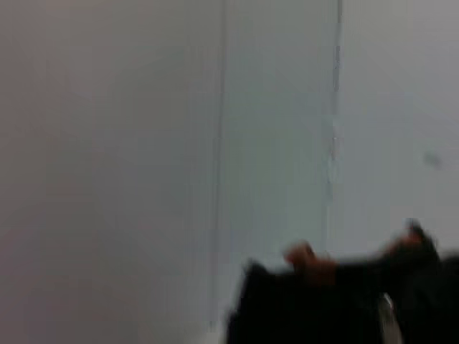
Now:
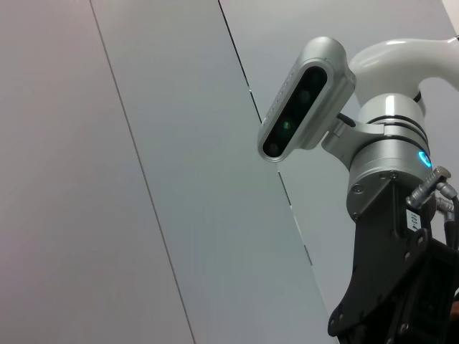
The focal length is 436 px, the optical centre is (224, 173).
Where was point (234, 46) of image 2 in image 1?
out of view
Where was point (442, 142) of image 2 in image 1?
out of view
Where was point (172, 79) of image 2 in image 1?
out of view
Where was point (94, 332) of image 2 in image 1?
[134, 173]
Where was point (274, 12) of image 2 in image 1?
out of view
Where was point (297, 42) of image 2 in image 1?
out of view
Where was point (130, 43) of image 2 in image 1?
out of view
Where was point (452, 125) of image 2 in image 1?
out of view
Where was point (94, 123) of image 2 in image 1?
out of view
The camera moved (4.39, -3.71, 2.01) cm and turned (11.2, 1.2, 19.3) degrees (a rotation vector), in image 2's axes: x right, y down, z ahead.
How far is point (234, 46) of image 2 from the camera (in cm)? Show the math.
Match in image 1: out of view, so can't triangulate
Depth ≈ 83.8 cm
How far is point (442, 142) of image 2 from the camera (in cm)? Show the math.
Match in image 1: out of view, so can't triangulate
Depth ≈ 77.3 cm
